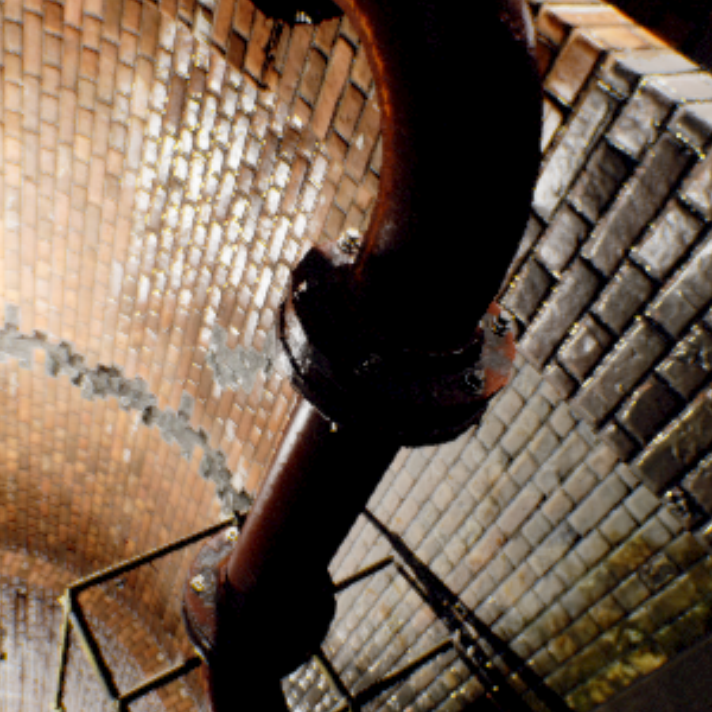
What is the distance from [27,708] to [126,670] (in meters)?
3.24

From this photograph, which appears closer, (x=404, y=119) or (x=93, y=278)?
(x=404, y=119)

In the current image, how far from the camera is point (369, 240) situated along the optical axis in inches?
44.4

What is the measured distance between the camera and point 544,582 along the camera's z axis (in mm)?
2965

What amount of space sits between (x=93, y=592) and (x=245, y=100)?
5.21 meters

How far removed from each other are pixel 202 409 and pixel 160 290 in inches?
31.8

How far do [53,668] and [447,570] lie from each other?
702 cm

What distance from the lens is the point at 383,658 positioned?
399cm

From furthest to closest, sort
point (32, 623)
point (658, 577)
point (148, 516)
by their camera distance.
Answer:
point (32, 623) > point (148, 516) > point (658, 577)

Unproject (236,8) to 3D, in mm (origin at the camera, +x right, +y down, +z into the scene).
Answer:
(-374, -1068, 2328)

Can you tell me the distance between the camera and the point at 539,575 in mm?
2974

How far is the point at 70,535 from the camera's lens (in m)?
6.50

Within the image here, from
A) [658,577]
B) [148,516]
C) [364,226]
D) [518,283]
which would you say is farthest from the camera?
[148,516]

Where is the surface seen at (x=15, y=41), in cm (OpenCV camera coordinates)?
(-163, -150, 354)

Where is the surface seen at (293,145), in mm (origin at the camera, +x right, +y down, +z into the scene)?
(-284, -921, 3336)

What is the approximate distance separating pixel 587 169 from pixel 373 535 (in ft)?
8.33

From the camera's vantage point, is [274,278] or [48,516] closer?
[274,278]

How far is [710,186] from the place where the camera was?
1.43 metres

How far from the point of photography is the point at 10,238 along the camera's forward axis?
435 centimetres

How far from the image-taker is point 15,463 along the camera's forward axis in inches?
233

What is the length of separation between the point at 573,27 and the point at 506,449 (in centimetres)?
172

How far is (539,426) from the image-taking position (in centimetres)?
279

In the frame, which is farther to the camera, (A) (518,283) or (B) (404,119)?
(A) (518,283)
